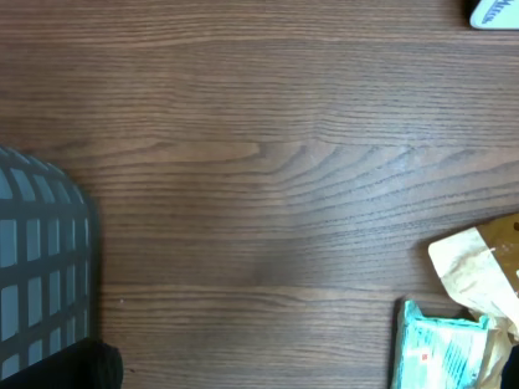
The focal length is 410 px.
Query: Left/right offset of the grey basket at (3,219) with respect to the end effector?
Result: 150 mm to the left.
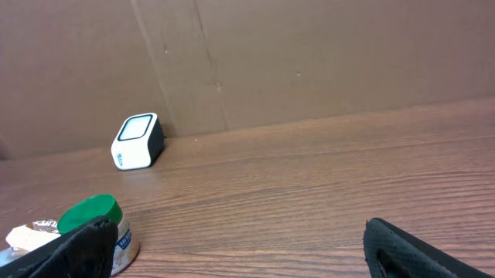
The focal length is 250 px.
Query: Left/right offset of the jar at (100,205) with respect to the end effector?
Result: 182 mm to the left.
